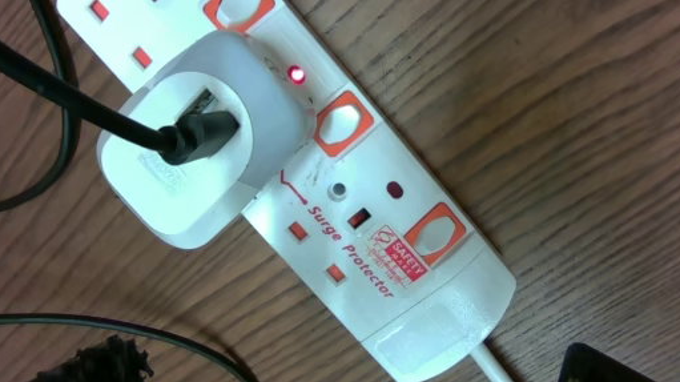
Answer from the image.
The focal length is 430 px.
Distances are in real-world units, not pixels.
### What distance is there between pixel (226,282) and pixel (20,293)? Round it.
11 centimeters.

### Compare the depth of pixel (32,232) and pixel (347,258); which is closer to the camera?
Pixel (347,258).

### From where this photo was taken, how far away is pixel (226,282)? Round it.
21 centimeters.

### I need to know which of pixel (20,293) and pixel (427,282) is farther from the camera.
Pixel (20,293).

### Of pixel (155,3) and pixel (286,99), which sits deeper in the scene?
Pixel (155,3).

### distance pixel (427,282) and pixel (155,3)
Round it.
14 centimeters.

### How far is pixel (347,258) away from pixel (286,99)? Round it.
7 centimeters.

